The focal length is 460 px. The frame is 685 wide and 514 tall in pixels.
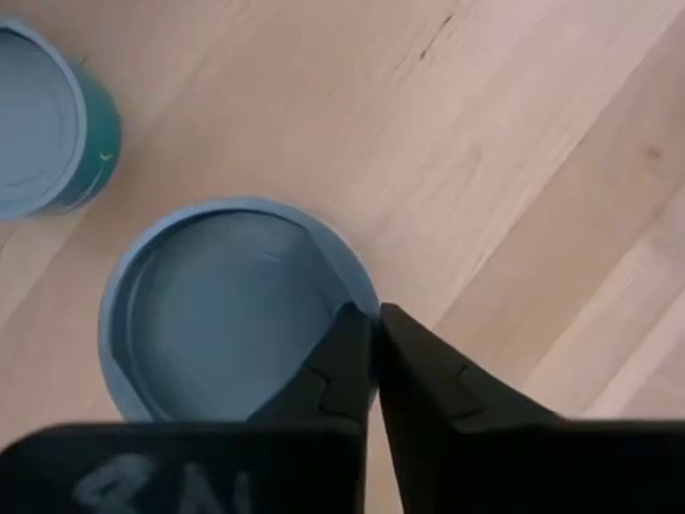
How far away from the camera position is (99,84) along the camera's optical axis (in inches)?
6.49

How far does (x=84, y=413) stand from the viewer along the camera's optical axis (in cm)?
18.2

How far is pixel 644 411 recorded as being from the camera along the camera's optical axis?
210 mm

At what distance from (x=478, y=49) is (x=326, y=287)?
129mm

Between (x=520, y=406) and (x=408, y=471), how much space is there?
2.3 cm

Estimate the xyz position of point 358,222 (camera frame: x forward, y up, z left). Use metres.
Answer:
(0.187, 0.014, -0.006)

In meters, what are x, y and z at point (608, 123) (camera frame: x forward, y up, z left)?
(0.195, 0.055, -0.110)

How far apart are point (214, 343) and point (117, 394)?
0.082ft

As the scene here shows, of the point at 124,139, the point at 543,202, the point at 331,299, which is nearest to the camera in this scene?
the point at 331,299

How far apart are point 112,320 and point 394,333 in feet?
0.220

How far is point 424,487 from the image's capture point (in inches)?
2.67

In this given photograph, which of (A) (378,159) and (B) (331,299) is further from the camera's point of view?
(A) (378,159)

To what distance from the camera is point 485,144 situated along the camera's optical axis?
0.622ft

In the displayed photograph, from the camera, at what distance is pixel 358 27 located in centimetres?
17.9

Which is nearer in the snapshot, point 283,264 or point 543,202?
point 283,264

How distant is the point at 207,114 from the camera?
0.576 ft

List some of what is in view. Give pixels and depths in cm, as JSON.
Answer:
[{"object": "can", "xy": [226, 314], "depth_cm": 11.6}]

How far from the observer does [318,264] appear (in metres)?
0.113
